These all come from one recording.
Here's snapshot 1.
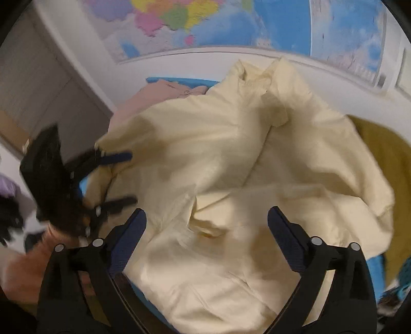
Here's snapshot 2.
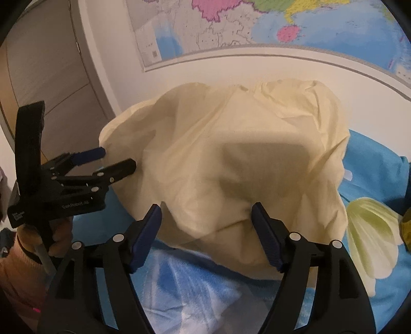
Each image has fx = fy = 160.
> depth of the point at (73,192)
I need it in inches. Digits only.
4.0
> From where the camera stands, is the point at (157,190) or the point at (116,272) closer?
point at (116,272)
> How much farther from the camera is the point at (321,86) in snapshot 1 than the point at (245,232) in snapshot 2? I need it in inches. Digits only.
5.2
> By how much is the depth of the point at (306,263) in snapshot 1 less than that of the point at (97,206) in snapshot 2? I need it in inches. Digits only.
2.4
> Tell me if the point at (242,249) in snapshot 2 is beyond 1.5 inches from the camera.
yes
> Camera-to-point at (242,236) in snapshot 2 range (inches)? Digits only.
3.9
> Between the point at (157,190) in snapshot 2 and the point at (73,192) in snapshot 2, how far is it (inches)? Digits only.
3.2
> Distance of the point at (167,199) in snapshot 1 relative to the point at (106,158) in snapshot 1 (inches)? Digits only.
3.4
